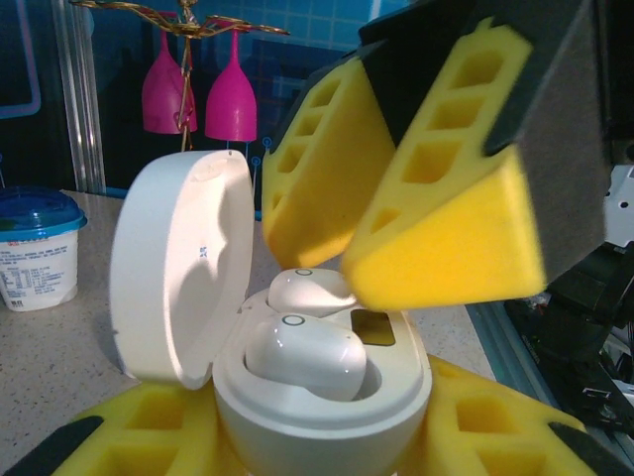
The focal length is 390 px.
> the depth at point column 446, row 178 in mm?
Roughly 70mm.
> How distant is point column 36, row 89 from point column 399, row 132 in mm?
Roughly 717mm.
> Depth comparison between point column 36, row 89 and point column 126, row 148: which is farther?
Point column 126, row 148.
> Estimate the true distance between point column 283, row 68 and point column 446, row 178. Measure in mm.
Roughly 646mm.
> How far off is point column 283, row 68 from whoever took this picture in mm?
Roughly 649mm.
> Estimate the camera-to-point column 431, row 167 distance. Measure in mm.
Roughly 78mm.
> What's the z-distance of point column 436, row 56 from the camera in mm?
Roughly 116mm.
